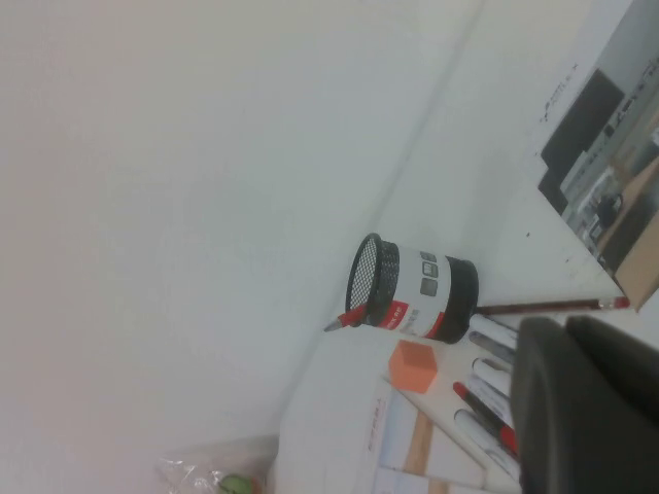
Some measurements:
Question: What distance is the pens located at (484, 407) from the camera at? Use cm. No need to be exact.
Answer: 50cm.

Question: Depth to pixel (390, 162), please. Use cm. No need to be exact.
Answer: 93cm.

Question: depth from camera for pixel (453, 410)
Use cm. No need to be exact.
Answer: 57cm.

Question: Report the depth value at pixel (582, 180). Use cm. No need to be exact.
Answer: 46cm.

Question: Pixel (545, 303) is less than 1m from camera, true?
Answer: Yep.

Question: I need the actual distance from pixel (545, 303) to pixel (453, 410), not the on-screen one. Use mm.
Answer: 158mm.

